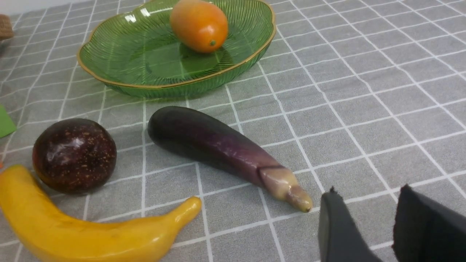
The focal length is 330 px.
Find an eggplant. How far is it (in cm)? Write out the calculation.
Location: (186, 132)
Edge pixels: (226, 172), (243, 135)
Size in the image = sqrt((243 - 226)^2 + (172 - 135)^2) = 41 px
Real size ≈ 3.4 cm
Distance = focal length * real size / size in the image = 330 * 3.4 / 41 = 27.4 cm
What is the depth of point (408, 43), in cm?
40.2
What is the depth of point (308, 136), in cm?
30.7
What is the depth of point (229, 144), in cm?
26.4
